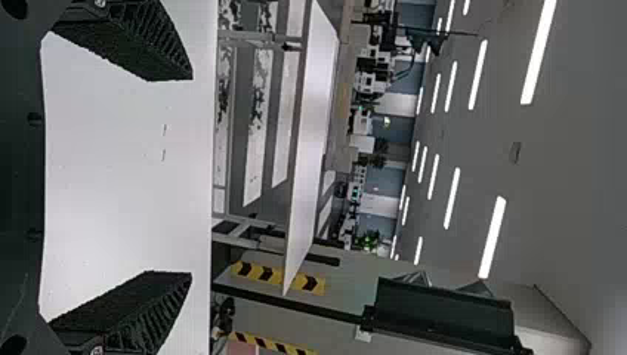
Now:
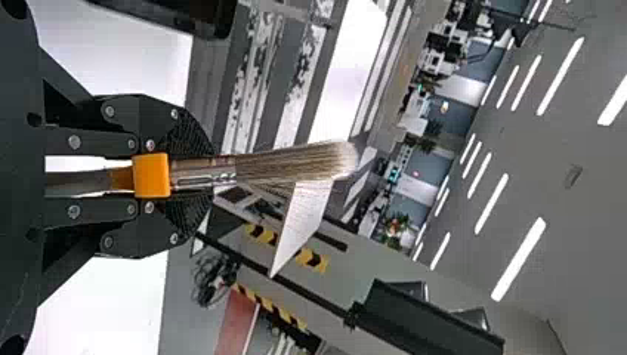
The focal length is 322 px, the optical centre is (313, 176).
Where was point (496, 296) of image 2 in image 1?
[482, 275]
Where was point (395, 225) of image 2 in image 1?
[368, 243]
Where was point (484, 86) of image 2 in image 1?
[415, 98]
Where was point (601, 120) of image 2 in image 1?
[523, 100]
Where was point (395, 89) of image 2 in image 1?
[339, 113]
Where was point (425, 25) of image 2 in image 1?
[353, 51]
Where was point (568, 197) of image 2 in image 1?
[517, 171]
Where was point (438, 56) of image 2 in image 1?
[370, 77]
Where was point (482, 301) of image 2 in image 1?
[475, 281]
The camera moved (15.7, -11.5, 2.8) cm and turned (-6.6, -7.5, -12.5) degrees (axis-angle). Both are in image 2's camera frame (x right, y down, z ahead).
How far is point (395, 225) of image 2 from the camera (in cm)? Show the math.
In image 1: (368, 243)
Lens distortion: small
Corrected for the turn = (368, 243) rotated by (6.6, 7.5, 12.5) degrees = (399, 222)
Disparity in x = 399 − 395 = 4 px, too small to triangulate
Depth ≈ 1157.0 cm
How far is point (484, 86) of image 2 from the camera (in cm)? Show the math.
In image 1: (415, 98)
Lens distortion: small
Corrected for the turn = (415, 98) rotated by (6.6, 7.5, 12.5) degrees = (488, 83)
Disparity in x = 488 − 484 = 4 px, too small to triangulate
Depth ≈ 1300.1 cm
